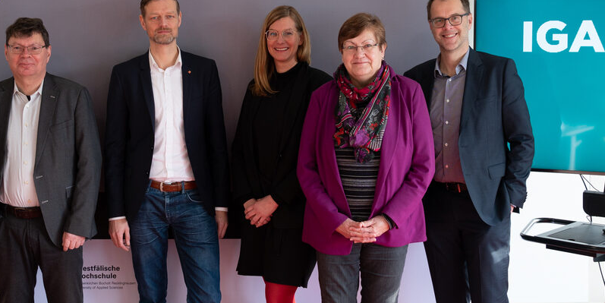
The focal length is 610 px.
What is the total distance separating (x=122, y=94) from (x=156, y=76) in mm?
190

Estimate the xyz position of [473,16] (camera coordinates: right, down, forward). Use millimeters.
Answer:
(1005, -801, 3703)

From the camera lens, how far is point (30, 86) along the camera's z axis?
2744 millimetres

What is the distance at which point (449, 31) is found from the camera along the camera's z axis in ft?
9.33

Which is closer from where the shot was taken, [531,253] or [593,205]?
[593,205]

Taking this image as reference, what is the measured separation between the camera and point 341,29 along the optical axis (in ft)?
8.68

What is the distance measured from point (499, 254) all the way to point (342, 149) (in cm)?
91

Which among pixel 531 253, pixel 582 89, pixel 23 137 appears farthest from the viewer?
pixel 531 253

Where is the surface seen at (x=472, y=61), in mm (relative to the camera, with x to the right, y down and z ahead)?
(780, -414, 2885)

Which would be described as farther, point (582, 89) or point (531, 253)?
point (531, 253)

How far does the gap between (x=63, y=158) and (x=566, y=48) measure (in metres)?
2.54

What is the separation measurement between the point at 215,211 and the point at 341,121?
850 millimetres

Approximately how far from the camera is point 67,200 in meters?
2.74

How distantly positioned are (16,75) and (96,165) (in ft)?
1.88

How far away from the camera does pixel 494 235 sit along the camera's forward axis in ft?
9.30

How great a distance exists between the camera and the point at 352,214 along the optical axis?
2572mm

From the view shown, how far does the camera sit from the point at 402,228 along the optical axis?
2562 mm

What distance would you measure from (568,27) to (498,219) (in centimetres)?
109

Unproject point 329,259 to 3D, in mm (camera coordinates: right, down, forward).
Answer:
(111, 462, 2614)

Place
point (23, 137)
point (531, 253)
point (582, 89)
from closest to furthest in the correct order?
point (23, 137) < point (582, 89) < point (531, 253)

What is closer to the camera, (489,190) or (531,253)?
(489,190)

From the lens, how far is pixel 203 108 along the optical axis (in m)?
2.98

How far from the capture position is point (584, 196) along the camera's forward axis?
3152mm
